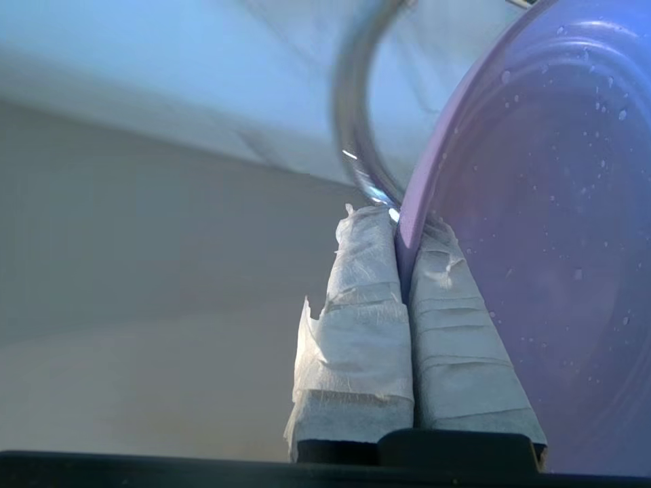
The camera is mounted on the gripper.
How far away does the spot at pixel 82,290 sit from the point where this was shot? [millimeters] around 509 mm
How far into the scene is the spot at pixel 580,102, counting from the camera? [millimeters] around 170 mm
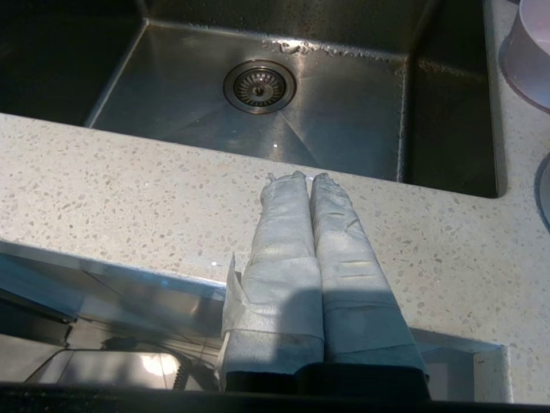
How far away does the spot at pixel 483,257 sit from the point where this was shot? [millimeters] around 227 mm
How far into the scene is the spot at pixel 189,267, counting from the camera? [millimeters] around 217 mm
